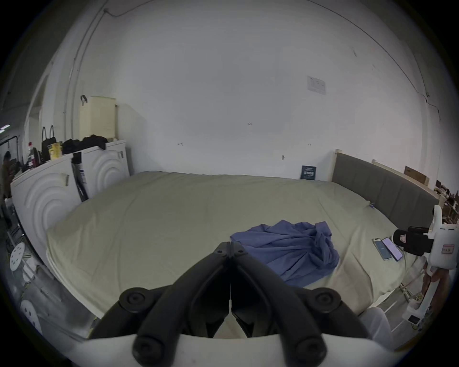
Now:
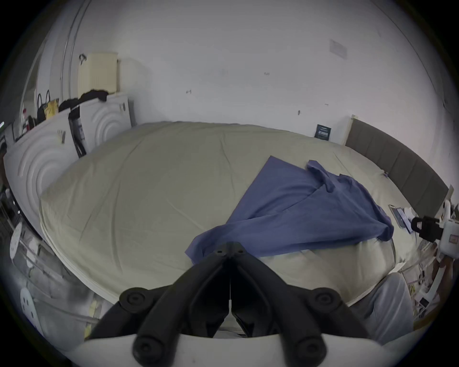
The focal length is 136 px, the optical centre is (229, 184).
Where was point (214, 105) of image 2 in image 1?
[204, 157]
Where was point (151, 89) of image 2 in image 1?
[147, 139]
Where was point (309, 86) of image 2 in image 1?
[291, 130]
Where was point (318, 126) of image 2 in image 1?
[303, 167]
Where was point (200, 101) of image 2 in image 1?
[192, 153]
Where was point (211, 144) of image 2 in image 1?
[199, 204]
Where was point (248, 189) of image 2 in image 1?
hidden
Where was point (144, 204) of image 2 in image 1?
[144, 262]
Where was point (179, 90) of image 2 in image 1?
[172, 142]
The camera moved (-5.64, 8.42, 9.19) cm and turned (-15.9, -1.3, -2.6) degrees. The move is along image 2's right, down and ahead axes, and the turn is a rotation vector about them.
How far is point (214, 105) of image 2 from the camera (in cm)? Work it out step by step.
In image 1: (204, 157)
Lens distortion: too large to triangulate
Depth by eye ≈ 103.5 cm
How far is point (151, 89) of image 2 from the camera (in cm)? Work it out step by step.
In image 1: (147, 139)
Lens distortion: too large to triangulate
Depth by eye ≈ 93.7 cm
